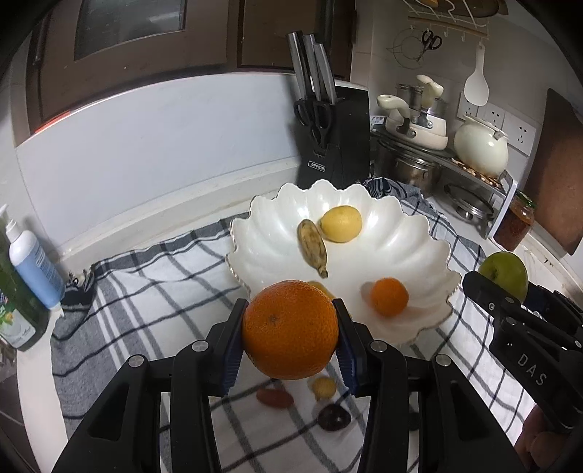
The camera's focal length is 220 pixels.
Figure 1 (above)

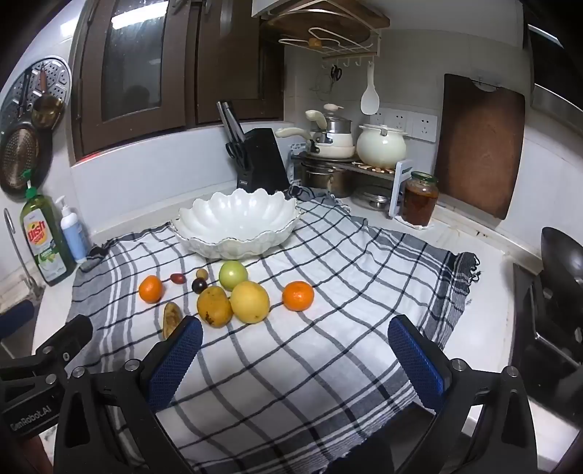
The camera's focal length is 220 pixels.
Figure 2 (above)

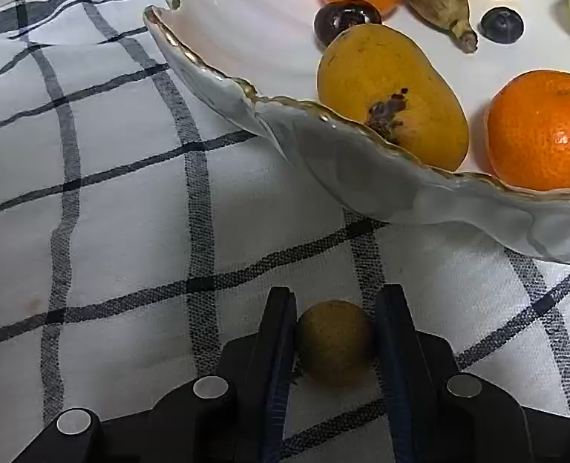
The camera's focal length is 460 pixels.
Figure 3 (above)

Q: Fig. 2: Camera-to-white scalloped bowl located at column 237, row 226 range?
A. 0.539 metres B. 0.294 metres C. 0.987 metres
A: A. 0.539 metres
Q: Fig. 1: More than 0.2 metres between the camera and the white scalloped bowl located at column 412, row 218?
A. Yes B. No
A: A. Yes
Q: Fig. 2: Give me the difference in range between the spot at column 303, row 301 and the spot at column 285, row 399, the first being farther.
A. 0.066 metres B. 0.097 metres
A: B. 0.097 metres
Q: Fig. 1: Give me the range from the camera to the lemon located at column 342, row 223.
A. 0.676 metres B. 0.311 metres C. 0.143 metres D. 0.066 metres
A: B. 0.311 metres
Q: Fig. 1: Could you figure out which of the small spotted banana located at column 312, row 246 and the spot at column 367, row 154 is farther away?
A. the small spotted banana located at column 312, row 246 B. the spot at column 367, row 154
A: B. the spot at column 367, row 154
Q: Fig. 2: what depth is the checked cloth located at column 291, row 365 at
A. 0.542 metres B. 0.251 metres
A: B. 0.251 metres
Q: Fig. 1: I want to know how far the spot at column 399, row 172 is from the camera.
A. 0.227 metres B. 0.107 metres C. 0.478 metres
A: C. 0.478 metres
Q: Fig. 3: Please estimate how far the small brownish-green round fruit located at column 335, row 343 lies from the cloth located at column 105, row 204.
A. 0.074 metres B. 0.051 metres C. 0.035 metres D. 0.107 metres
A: D. 0.107 metres
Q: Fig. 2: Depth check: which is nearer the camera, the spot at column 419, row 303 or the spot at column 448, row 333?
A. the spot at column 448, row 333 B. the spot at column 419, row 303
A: A. the spot at column 448, row 333
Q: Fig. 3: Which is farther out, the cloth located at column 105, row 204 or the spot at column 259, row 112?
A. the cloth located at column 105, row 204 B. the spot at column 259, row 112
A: A. the cloth located at column 105, row 204
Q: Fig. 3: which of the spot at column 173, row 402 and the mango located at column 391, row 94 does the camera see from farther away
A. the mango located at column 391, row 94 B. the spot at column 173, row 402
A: A. the mango located at column 391, row 94
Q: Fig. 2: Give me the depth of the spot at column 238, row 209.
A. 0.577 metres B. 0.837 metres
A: A. 0.577 metres
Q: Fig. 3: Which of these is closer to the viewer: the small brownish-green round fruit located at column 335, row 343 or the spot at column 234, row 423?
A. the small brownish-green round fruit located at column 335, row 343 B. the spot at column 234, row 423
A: B. the spot at column 234, row 423
